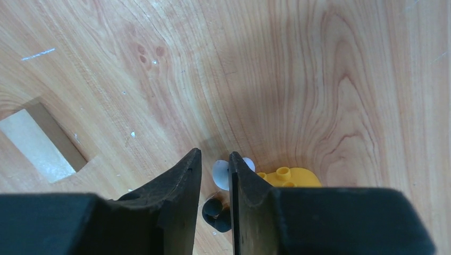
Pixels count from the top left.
Relative to my fingertips, how far to the side is the rounded yellow plastic toy brick near column 296, row 176?
It comes to 5.5 cm right.
What distance lies between the plain tan rectangular block near column 30, row 127 and the tips of the gripper?
Around 11.4 cm, I'd say.
how far away is the rounded yellow plastic toy brick near column 296, row 176 from the camera in this shot
That's 15.2 cm.
